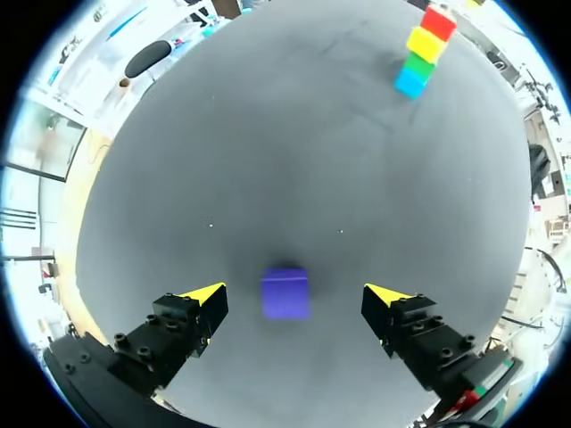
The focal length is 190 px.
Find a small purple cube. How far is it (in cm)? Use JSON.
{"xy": [285, 295], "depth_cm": 11.5}
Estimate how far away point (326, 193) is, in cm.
14.9
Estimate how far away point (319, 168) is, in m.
0.151
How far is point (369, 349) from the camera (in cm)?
13.6
